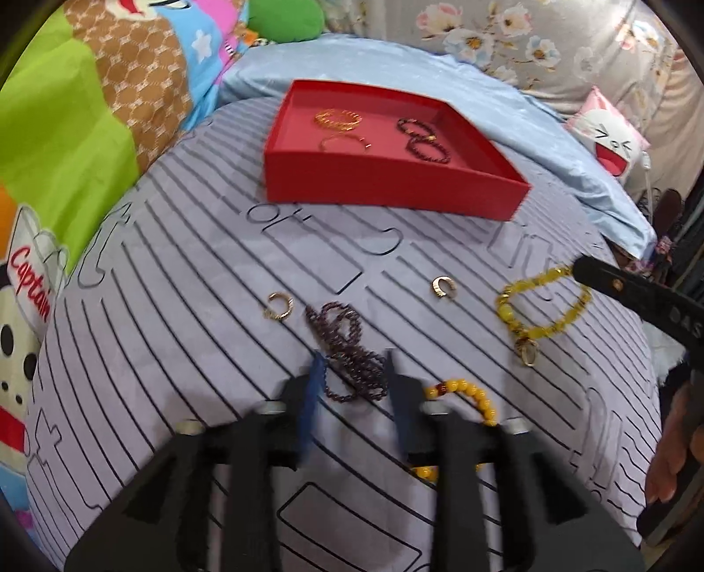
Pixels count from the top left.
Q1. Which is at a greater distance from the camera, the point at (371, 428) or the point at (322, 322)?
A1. the point at (322, 322)

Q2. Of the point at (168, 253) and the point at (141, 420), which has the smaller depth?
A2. the point at (141, 420)

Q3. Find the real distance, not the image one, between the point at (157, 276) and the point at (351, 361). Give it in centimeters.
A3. about 14.4cm

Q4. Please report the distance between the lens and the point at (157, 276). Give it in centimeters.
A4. about 15.4cm

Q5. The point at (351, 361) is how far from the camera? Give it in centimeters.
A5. about 14.6cm

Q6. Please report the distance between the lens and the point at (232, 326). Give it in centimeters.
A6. about 14.8cm

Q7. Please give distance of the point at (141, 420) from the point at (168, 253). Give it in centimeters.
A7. about 11.9cm

